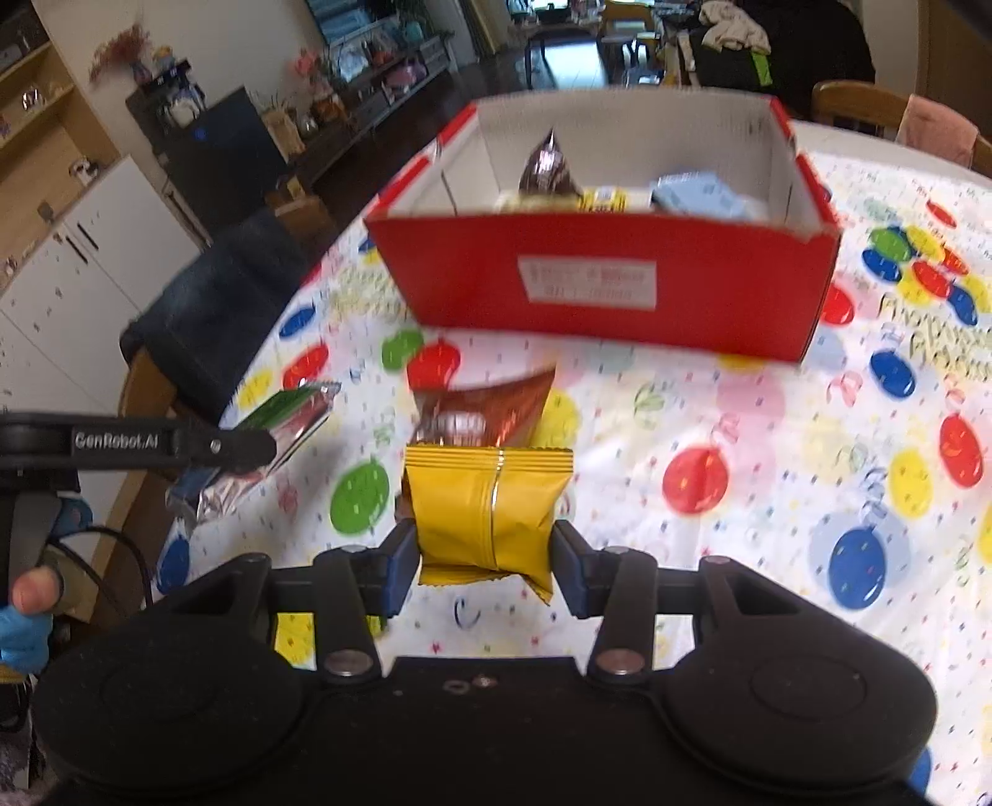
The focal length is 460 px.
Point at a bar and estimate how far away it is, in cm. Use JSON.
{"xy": [279, 411], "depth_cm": 23.2}
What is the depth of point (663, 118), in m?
0.314
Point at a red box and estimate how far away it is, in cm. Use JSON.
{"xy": [608, 279], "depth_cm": 24.6}
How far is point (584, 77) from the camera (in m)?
2.581
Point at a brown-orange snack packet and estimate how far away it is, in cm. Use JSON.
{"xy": [489, 408], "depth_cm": 23.6}
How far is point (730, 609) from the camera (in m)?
0.068
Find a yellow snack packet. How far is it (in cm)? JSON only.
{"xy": [487, 506], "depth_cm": 13.5}
